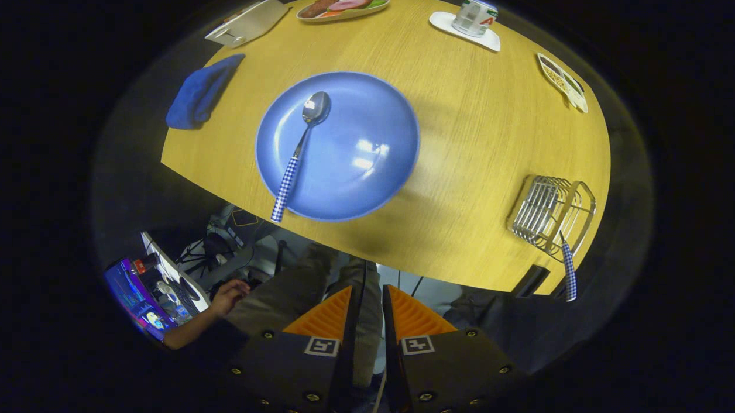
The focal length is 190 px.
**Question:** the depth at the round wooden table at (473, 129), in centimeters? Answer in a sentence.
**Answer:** From where the picture was taken, the round wooden table at (473, 129) is about 20.1 cm away.

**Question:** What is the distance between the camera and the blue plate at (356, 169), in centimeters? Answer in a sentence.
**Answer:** The camera sees the blue plate at (356, 169) at a depth of 22.1 cm.

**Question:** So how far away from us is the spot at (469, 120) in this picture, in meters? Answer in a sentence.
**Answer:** The spot at (469, 120) is at a depth of 0.199 m.

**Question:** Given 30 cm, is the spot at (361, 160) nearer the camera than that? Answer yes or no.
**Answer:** Yes

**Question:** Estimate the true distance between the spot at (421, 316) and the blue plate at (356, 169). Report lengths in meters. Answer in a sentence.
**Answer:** The vector from the spot at (421, 316) to the blue plate at (356, 169) has a length of 0.184 m.

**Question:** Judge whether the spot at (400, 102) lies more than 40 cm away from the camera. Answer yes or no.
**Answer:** No

